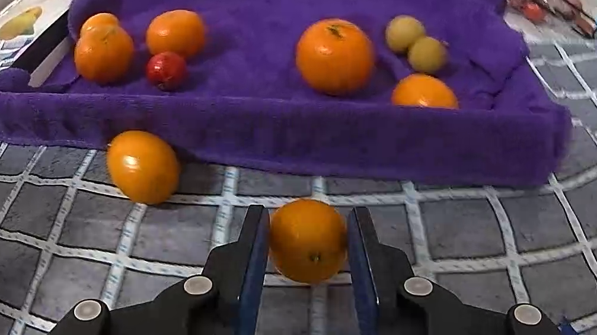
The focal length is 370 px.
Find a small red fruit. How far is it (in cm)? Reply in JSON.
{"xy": [165, 71], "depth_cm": 20.2}
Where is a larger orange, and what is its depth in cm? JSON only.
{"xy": [143, 167], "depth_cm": 14.6}
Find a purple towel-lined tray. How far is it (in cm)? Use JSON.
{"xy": [277, 136], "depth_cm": 16.0}
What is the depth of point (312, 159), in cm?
16.5
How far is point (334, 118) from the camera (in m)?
0.15
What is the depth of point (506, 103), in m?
0.18
